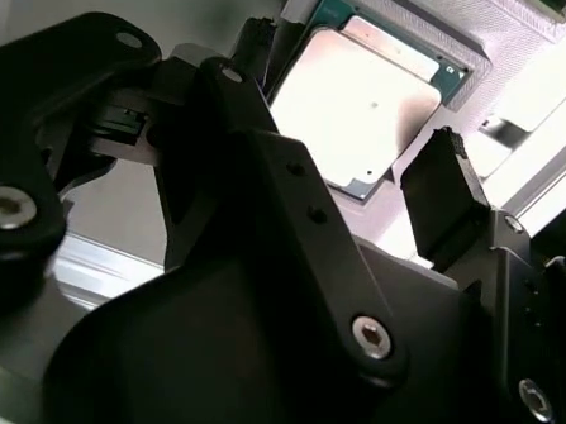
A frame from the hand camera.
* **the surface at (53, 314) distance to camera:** 6.7 cm
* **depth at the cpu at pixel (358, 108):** 14.1 cm
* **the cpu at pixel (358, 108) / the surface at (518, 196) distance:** 8.6 cm
